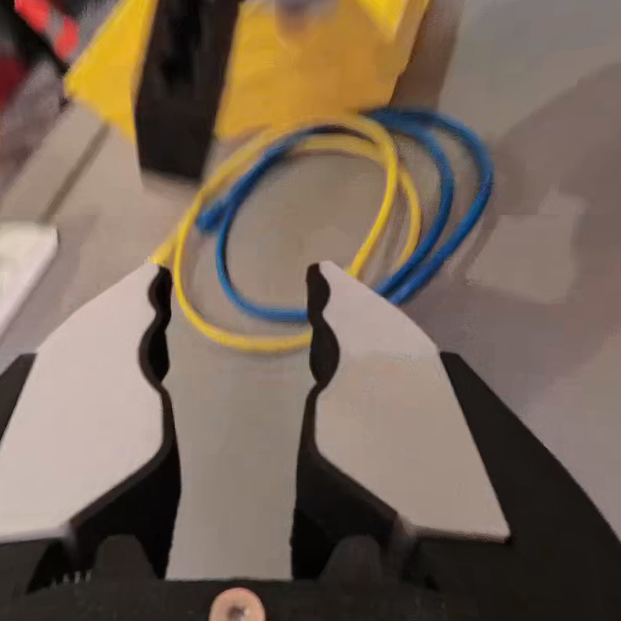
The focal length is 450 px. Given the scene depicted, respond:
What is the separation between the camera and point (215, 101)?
0.120m

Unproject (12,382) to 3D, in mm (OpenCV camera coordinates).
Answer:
(-56, 13, 77)

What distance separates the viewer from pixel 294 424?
236 mm

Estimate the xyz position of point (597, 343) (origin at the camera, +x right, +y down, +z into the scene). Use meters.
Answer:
(0.113, 0.013, 0.204)

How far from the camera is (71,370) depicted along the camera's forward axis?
81mm

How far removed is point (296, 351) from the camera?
0.259 metres

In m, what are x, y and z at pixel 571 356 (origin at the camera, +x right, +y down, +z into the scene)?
(0.104, 0.018, 0.205)

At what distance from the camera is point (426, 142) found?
287 millimetres

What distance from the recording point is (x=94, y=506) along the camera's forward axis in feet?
0.198

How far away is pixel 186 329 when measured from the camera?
30.3cm

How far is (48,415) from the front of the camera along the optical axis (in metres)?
0.072

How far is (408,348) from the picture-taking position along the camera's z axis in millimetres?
97
